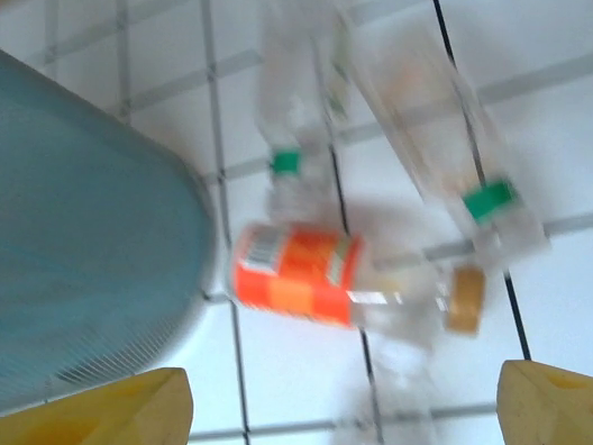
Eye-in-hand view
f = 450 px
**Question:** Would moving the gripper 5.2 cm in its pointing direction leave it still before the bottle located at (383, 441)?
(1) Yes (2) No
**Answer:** 1

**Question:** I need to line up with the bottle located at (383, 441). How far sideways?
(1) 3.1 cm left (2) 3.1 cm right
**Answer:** 2

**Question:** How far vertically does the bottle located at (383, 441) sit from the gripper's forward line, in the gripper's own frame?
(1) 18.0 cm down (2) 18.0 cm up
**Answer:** 1

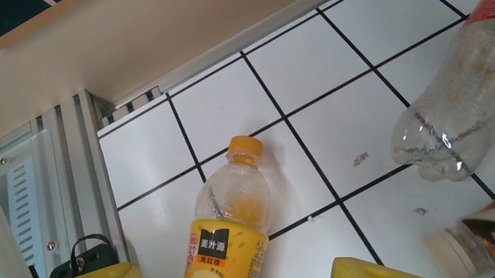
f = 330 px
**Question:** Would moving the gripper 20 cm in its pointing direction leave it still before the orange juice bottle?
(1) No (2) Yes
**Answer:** 1

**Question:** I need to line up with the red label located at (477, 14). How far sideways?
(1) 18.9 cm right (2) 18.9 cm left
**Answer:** 1

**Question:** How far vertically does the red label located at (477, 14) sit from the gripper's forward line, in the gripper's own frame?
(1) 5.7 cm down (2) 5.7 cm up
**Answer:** 2

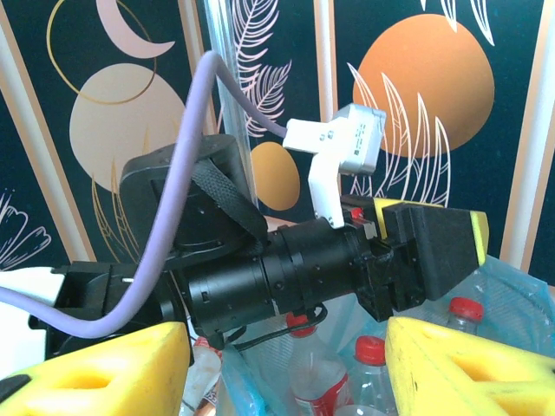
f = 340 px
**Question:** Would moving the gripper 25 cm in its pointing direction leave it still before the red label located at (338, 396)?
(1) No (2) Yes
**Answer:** 1

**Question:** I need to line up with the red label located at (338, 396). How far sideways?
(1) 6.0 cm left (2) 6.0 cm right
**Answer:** 2

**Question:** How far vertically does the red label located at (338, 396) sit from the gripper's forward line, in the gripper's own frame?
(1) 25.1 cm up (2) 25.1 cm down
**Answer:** 2

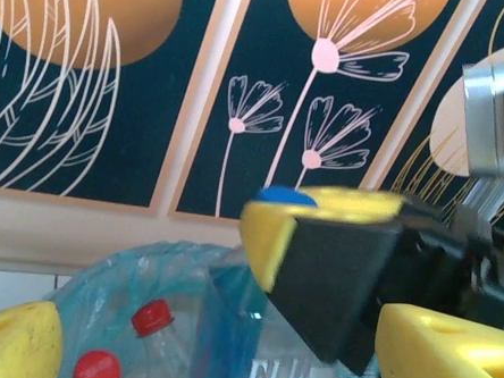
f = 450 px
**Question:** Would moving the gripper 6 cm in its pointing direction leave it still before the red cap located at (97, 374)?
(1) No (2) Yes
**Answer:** 2

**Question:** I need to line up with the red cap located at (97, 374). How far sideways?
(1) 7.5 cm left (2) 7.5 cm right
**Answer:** 1

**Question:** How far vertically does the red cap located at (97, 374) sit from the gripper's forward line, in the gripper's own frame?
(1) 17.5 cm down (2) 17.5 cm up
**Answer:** 1

